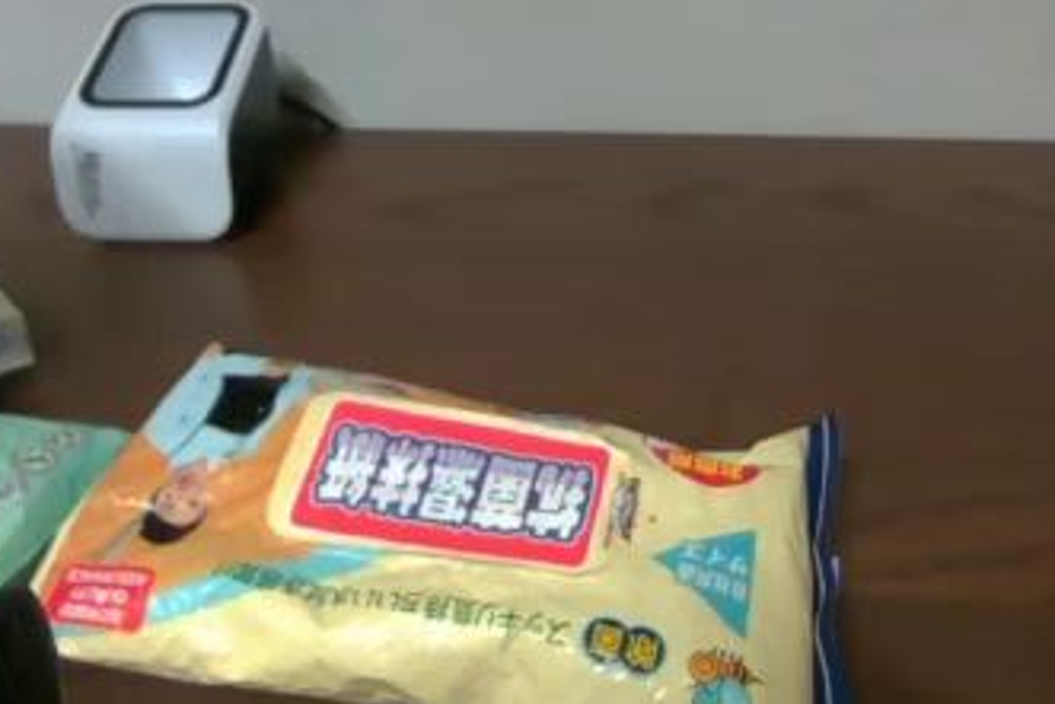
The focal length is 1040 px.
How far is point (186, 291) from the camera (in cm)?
46.7
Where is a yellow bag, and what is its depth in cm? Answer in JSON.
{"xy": [355, 536], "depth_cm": 27.3}
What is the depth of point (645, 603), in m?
0.25
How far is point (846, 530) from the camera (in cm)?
33.4
